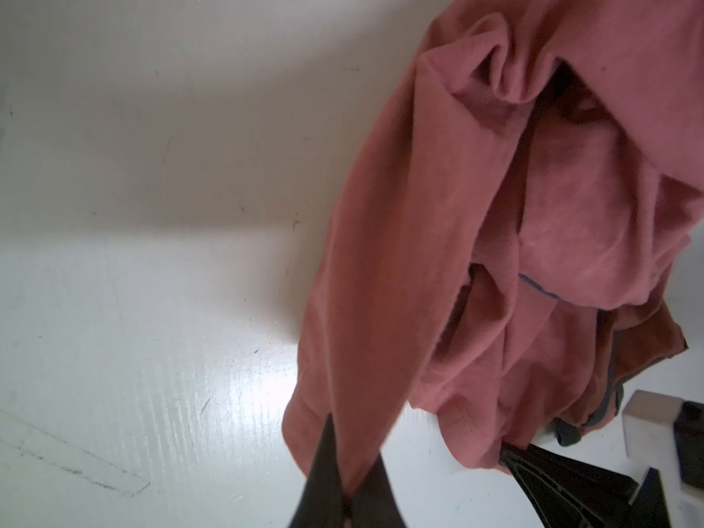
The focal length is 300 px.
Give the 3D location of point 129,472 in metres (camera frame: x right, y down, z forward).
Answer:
(-0.122, 0.107, 0.159)

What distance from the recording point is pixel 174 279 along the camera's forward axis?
150 millimetres

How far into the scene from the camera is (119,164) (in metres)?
0.14

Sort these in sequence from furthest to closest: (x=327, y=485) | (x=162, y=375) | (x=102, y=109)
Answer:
(x=162, y=375)
(x=102, y=109)
(x=327, y=485)

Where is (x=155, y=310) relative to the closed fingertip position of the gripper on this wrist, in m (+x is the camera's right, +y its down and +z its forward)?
(-0.099, -0.029, 0.056)

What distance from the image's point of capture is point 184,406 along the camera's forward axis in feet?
0.53

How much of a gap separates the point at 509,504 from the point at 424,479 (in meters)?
0.11

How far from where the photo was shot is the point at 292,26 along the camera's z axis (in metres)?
0.15

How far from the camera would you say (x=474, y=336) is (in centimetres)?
17.1

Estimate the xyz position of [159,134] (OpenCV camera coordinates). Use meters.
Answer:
(-0.092, -0.057, 0.138)

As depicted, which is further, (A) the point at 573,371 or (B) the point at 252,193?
(A) the point at 573,371

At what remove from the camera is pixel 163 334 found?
0.502 ft

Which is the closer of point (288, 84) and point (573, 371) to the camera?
point (288, 84)

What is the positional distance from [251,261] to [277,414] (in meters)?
0.09

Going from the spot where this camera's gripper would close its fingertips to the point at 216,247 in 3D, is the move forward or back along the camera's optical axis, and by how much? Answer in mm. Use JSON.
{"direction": "forward", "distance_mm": 60}

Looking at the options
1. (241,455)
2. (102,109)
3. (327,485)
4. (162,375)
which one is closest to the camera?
(327,485)

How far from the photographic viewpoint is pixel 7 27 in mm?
116

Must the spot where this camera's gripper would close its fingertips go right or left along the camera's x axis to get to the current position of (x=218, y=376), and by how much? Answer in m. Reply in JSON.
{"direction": "left", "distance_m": 0.074}

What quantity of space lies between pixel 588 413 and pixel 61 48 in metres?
0.40

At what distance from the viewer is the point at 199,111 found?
14.2 centimetres

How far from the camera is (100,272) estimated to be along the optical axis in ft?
0.46

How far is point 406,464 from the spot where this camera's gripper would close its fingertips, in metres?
0.16

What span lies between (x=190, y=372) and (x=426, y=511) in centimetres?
21.3

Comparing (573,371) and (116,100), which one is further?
(573,371)

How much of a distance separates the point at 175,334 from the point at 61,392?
0.06 metres

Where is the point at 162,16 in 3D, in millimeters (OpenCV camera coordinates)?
(-85, -104, 131)

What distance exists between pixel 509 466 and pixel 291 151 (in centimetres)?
27.1
